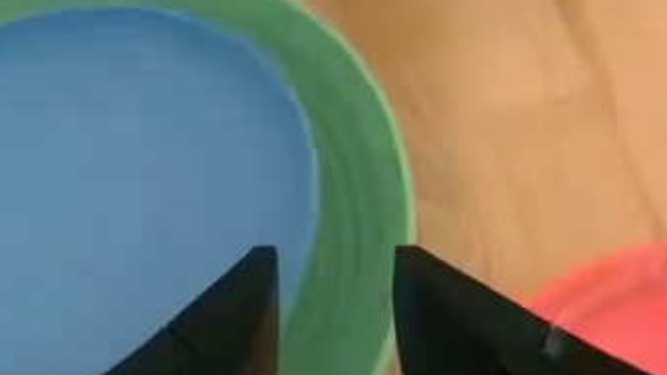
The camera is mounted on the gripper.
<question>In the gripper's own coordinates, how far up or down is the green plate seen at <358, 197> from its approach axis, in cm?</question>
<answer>down by 2.8</answer>
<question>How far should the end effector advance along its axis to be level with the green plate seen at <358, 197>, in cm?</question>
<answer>9.7</answer>
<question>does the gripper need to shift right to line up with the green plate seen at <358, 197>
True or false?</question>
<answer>True.</answer>
